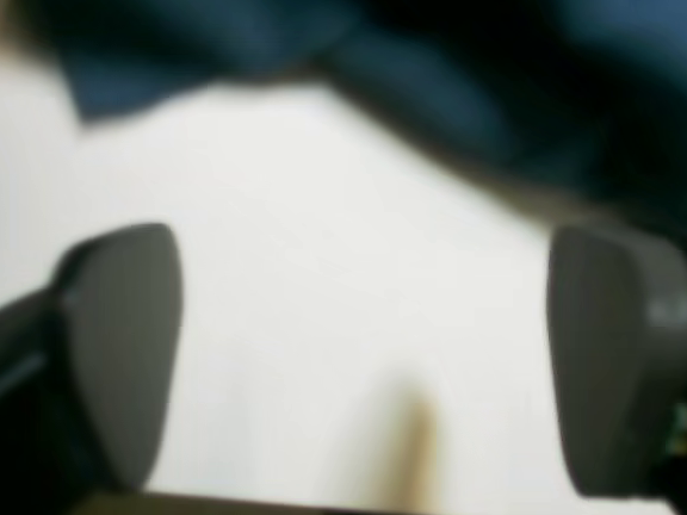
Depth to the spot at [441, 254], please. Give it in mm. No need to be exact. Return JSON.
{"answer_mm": 162}
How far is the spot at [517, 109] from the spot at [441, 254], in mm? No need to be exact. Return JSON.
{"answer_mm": 40}
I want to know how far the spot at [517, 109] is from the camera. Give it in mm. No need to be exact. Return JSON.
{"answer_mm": 160}
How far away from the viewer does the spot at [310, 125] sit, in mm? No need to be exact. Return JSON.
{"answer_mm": 154}
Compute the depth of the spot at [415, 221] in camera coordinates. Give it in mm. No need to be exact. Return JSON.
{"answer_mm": 161}
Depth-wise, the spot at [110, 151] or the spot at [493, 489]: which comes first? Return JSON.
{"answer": "spot at [110, 151]"}
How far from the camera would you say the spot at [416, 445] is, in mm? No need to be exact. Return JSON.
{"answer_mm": 163}
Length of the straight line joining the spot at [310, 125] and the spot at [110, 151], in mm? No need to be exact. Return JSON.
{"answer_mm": 45}
